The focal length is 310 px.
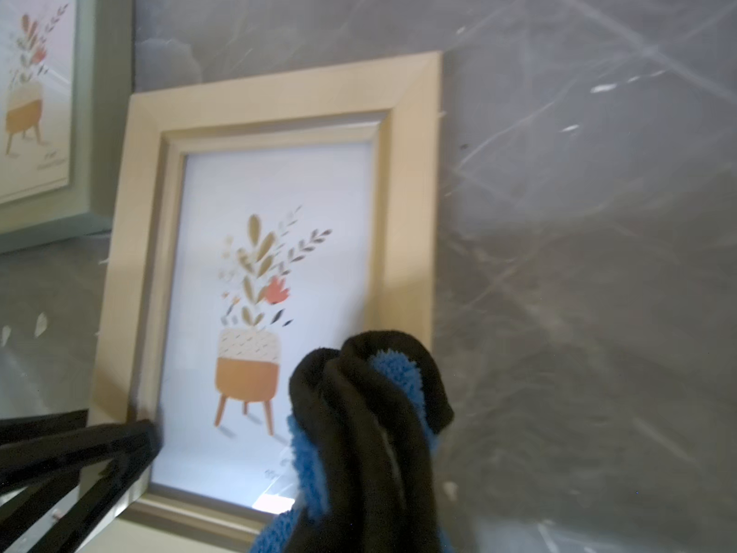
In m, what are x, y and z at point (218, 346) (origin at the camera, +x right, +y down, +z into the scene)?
(-0.068, 0.030, 0.136)

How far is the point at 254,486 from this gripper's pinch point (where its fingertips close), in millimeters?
63

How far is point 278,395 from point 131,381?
0.223ft

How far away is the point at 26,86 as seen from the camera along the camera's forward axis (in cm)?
17.5

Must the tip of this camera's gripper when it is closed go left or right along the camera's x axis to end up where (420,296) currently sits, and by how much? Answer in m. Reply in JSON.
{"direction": "right", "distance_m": 0.024}

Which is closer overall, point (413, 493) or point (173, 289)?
point (413, 493)

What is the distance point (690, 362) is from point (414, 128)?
0.120 meters

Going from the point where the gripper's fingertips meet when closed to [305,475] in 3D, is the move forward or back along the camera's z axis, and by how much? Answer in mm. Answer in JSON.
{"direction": "back", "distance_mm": 30}

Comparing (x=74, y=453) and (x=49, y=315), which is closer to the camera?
(x=74, y=453)

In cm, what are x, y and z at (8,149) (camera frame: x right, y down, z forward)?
(-21.6, -7.1, 17.3)

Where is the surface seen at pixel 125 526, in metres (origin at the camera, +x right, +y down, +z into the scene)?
(-0.104, 0.100, 0.126)

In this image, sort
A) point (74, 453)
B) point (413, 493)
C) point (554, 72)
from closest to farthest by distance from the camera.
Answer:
point (413, 493) → point (74, 453) → point (554, 72)

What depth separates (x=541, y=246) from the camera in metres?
0.121

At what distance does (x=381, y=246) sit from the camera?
121 mm

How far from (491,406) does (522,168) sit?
0.086 meters

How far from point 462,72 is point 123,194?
0.164 metres

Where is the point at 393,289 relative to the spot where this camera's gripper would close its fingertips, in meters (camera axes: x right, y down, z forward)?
(0.014, -0.046, 0.022)

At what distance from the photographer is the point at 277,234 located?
5.33 inches

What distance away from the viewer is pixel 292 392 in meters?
0.078

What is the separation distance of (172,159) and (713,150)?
8.56 inches

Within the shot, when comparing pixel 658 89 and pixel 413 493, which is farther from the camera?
pixel 658 89

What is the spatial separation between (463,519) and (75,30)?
287 millimetres

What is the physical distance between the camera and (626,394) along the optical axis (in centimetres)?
11.1

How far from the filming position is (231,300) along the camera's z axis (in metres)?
0.136

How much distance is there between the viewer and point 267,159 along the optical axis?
14.1 cm

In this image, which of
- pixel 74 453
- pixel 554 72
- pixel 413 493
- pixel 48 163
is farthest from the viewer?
pixel 48 163

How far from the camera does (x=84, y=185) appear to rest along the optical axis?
0.143 m
